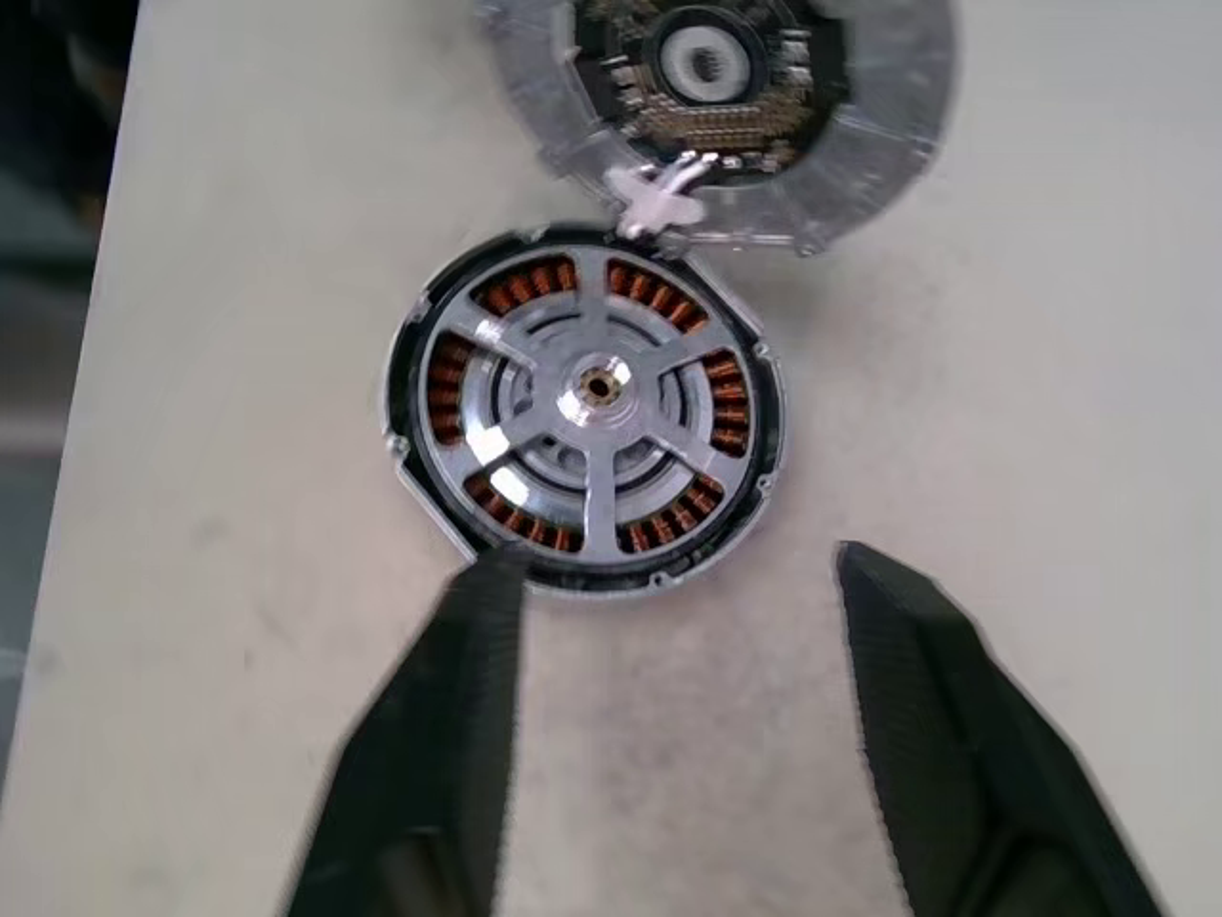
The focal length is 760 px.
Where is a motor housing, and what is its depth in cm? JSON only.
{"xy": [730, 404], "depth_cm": 17.8}
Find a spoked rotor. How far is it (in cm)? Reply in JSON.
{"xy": [598, 392], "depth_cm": 17.4}
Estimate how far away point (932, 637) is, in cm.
7.5
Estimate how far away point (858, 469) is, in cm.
18.6
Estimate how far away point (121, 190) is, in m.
0.187
